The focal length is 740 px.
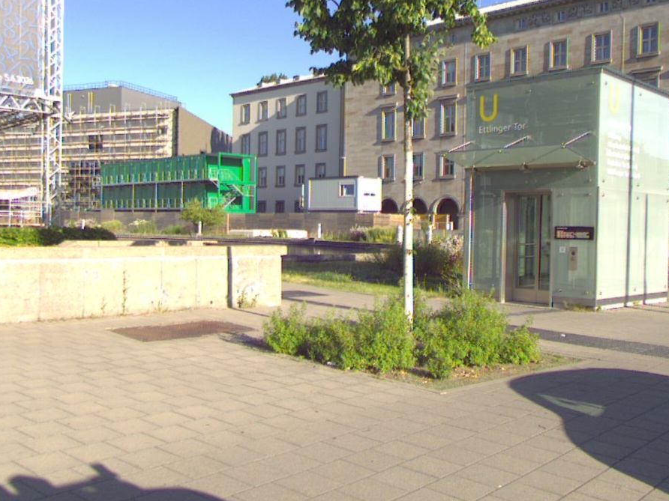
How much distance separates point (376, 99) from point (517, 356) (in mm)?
69273

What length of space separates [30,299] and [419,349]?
15.9 feet

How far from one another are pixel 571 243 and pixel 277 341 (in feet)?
26.3

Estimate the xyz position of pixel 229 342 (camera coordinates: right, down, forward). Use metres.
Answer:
(-1.18, 0.98, 8.21)

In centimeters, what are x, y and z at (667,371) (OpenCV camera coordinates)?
(335, 117, 785)

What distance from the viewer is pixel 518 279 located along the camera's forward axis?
50.1 ft

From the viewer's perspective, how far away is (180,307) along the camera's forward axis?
10.7 m

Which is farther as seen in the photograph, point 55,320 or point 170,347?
point 55,320

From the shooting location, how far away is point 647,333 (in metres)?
10.5

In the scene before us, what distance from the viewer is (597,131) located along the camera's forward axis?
1364cm

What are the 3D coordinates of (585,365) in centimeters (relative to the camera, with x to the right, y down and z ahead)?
(262, 116, 808)

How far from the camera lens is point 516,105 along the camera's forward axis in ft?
48.4

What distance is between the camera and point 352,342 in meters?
7.32

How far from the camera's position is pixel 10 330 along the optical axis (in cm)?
825

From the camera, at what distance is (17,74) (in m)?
15.4

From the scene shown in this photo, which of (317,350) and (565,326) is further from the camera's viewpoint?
(565,326)

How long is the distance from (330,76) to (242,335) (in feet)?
10.2

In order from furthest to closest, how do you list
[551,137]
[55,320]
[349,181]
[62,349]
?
[349,181]
[551,137]
[55,320]
[62,349]

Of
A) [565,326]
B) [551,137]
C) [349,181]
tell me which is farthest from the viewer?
[349,181]

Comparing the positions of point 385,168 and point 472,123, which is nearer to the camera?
point 472,123

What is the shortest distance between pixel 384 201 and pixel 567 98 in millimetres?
61880

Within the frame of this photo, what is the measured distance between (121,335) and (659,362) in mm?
5890

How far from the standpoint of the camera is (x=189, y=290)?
10.8 metres
